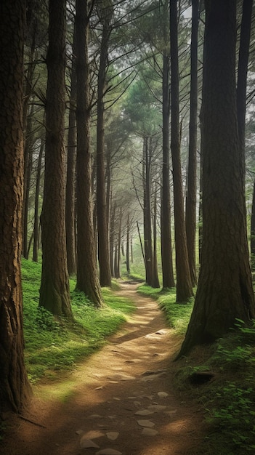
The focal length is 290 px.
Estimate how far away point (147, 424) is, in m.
3.178
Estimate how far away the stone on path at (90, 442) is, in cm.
276.2
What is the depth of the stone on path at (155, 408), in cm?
359.8
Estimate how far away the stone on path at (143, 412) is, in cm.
347.5
